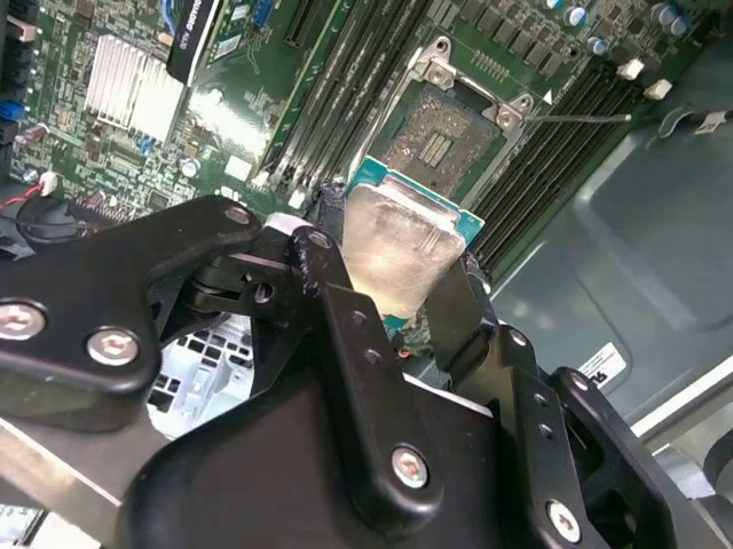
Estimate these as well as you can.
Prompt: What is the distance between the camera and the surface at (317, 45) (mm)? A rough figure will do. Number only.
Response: 203

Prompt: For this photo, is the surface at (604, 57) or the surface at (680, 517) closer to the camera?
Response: surface at (680, 517)

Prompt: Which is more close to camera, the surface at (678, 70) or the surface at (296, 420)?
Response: surface at (296, 420)

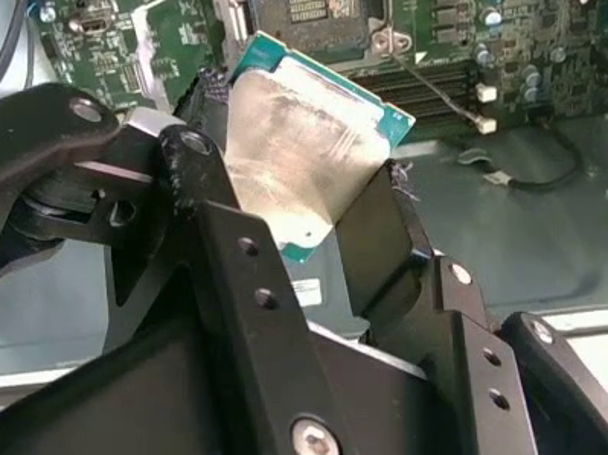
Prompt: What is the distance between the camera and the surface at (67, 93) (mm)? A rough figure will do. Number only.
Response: 100

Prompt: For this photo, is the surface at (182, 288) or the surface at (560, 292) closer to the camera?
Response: surface at (182, 288)

